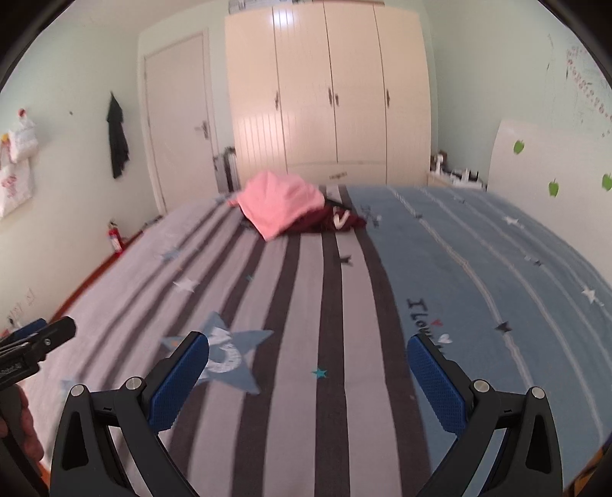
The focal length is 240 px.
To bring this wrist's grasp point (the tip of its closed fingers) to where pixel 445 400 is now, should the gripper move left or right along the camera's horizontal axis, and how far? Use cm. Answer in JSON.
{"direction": "right", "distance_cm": 5.2}

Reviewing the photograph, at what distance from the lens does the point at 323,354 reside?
14.22 inches

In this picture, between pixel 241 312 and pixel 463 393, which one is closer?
pixel 463 393

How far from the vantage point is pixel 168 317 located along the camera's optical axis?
1.472ft

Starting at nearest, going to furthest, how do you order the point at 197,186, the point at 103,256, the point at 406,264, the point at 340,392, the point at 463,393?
the point at 463,393, the point at 340,392, the point at 406,264, the point at 103,256, the point at 197,186

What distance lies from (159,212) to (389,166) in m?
2.627

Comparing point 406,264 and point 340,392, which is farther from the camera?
point 406,264

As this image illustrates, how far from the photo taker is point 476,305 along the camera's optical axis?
41.0cm

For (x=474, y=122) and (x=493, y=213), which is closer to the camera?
(x=493, y=213)

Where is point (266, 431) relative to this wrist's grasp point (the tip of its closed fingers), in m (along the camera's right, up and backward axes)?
(-0.054, -0.181, -0.125)

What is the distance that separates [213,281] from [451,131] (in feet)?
7.628

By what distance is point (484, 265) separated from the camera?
0.532m

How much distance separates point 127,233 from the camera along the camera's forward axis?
6.506ft

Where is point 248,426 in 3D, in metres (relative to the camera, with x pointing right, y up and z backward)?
(-0.079, -0.215, -0.260)

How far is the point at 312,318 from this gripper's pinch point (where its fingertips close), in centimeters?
30.8

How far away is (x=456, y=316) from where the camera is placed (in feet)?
1.291

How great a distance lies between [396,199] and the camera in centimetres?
99.6

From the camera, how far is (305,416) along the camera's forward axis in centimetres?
27.3

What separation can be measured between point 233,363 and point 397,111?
196.3cm

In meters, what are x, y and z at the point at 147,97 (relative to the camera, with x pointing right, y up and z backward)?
(-1.842, 1.953, -1.750)

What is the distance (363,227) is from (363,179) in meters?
1.258

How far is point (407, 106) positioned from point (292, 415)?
2.048m

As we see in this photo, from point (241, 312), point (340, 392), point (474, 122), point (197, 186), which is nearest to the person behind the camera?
point (340, 392)

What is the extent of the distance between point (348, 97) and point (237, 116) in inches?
34.26

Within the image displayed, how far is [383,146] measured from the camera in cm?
164.4

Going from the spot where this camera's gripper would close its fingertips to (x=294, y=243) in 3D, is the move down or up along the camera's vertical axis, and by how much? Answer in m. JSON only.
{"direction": "up", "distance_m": 0.102}

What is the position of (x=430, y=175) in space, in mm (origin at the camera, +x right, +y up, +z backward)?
(987, 725, -1628)
